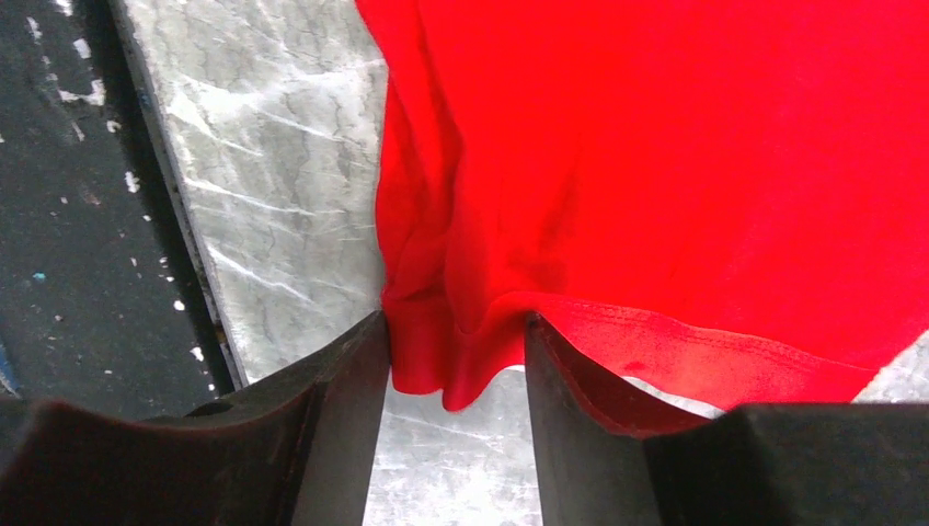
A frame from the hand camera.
Operator: Is the pixel column number of the red cloth seen at 656,156 higher than that of the image's centre column?
Robot: yes
Operator: A gripper heading camera-left to come level with the black speckled rail seen at 111,336 halts here. Which error is this, overshot or stopped short?
Robot: stopped short
